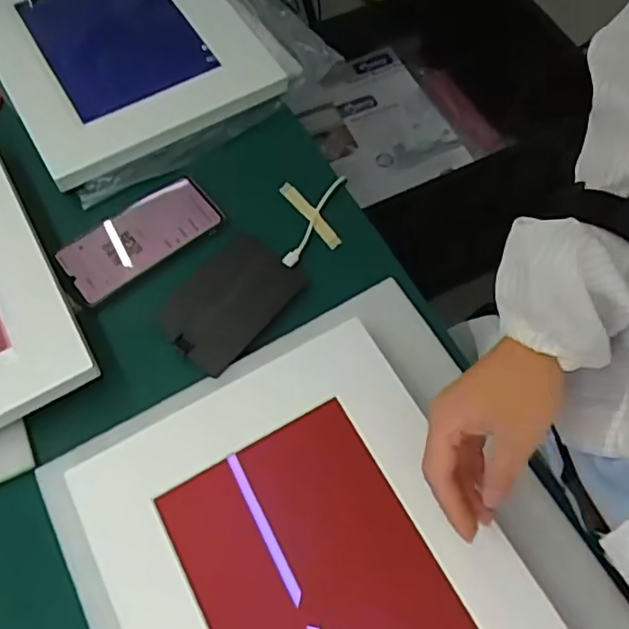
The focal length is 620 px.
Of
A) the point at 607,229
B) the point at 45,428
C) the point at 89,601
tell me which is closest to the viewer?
the point at 607,229

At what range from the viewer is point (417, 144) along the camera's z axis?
43.49 inches

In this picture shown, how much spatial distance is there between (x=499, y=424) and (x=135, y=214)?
1.209 feet

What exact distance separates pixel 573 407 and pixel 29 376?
0.395 metres

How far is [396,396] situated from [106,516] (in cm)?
22.8

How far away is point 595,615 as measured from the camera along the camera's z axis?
0.424 m

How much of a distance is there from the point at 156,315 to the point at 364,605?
11.02 inches

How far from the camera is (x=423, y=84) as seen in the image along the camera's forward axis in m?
1.192

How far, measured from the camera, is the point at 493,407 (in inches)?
14.68

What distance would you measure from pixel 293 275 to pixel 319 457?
0.558ft

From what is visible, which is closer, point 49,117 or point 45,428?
point 45,428

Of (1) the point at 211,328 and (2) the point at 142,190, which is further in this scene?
(2) the point at 142,190

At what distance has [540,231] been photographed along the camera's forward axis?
1.179 feet

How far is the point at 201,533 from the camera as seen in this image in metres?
0.439

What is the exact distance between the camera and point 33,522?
465 mm

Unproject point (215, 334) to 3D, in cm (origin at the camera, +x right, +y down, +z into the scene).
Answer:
(-8.4, 1.7, 52.5)

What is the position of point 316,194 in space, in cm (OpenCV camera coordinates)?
(0.2, -11.8, 60.0)

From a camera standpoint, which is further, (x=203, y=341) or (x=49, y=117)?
(x=49, y=117)

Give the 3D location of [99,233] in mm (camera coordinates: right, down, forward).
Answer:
(-194, -74, 556)

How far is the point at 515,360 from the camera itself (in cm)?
36.6

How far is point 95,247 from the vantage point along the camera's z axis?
556mm

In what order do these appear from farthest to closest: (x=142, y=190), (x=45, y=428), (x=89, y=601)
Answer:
(x=142, y=190)
(x=45, y=428)
(x=89, y=601)

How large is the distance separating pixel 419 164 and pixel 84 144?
2.151ft
